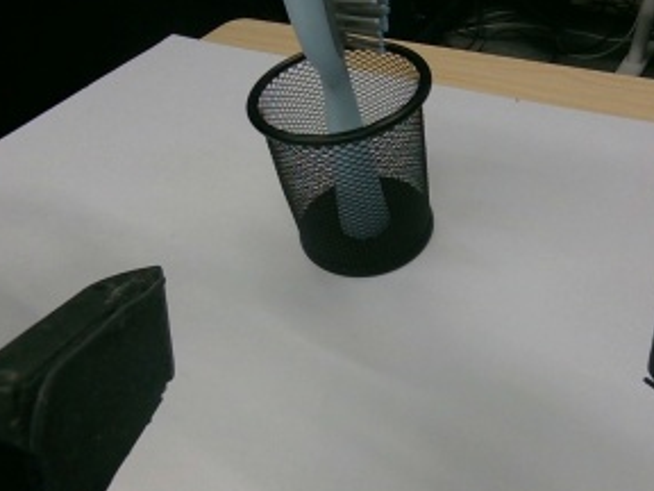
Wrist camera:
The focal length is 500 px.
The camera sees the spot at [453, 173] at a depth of 325 millimeters.
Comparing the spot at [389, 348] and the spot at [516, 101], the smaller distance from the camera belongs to the spot at [389, 348].
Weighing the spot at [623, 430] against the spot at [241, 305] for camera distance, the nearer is the spot at [623, 430].
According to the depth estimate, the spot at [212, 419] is 239 millimeters from the camera.
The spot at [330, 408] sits 231 millimeters from the camera.
